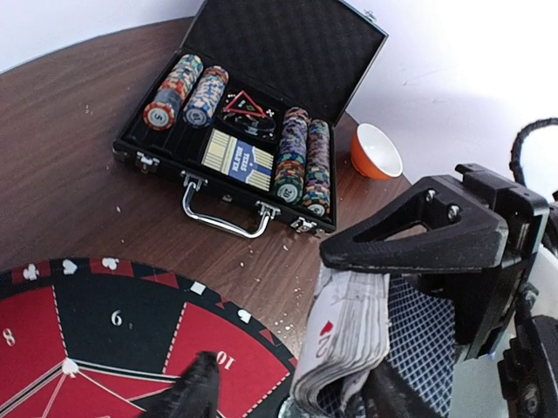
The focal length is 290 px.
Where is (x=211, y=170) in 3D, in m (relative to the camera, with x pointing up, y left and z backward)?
(0.053, 0.086, -0.322)

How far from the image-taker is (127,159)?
11.47 inches

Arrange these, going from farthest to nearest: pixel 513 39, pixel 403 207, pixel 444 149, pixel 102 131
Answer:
pixel 444 149 > pixel 513 39 > pixel 102 131 > pixel 403 207

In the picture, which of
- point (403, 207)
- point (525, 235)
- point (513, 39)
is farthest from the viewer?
point (513, 39)

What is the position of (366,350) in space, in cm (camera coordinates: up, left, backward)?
(-3.8, -2.3, -7.7)

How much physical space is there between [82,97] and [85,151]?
91mm

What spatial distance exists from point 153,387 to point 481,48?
75.4 centimetres

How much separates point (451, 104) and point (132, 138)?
620 mm

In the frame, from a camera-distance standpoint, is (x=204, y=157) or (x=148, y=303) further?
(x=204, y=157)

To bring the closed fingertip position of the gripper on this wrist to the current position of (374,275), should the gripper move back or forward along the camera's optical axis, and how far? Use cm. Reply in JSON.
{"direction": "forward", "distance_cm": 2.1}

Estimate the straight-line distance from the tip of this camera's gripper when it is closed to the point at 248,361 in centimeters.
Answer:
21.4

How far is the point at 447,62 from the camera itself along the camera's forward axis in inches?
19.60

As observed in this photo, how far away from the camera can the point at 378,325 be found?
85 millimetres

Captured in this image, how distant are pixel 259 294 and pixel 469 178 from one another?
25.5 centimetres

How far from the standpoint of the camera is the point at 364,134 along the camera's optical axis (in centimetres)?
53.9

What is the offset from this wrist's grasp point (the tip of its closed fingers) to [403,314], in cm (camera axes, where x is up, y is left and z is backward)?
(0.8, -5.2, -2.9)

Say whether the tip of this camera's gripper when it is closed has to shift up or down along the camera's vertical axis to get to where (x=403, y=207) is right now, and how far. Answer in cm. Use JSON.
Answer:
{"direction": "up", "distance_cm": 5.7}

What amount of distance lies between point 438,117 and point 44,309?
0.755 metres

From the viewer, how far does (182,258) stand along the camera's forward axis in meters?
0.294

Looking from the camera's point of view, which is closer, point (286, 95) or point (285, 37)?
point (285, 37)

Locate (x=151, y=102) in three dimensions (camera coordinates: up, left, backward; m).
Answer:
(0.146, 0.173, -0.326)

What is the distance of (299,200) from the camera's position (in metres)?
0.387

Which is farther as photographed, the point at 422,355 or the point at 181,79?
the point at 181,79

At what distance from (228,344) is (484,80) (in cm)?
66.6

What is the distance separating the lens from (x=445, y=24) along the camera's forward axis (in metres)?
0.449

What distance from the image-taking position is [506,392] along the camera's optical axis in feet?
0.265

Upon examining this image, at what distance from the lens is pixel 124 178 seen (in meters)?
0.293
